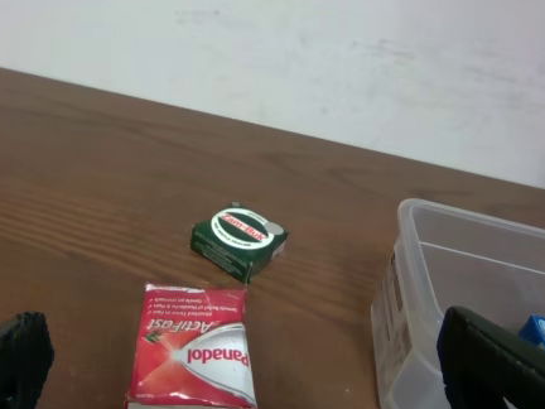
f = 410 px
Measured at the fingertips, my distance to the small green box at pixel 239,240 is 9.7 in.
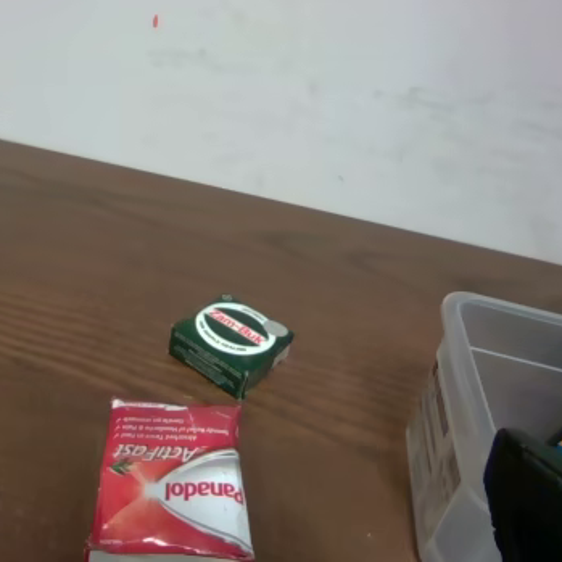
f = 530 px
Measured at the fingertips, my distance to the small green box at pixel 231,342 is 9.8 in.
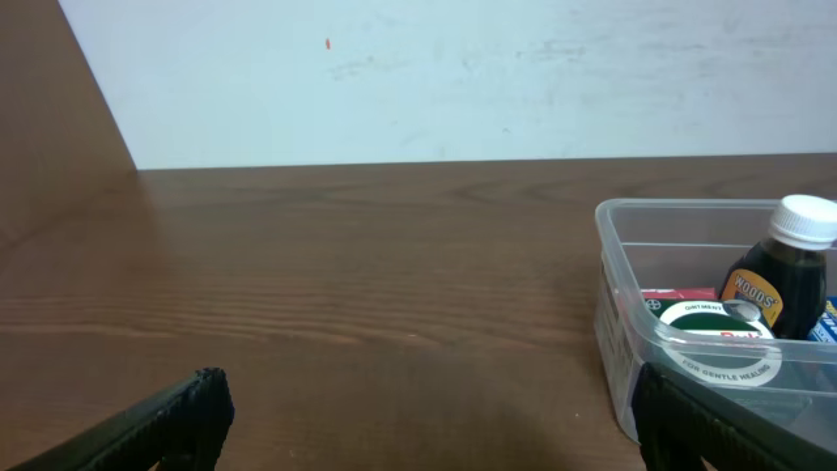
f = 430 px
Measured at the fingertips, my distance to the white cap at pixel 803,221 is 10.0 in.
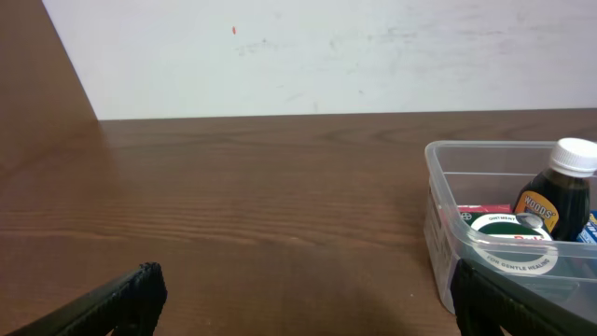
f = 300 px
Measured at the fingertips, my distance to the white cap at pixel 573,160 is 10.0 in.
